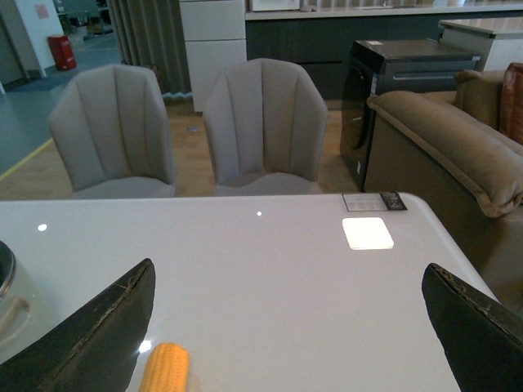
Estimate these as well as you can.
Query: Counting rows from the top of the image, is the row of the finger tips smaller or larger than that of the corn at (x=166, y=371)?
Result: Smaller.
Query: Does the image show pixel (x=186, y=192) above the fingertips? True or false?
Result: True.
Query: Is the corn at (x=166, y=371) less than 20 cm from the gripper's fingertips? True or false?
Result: False.
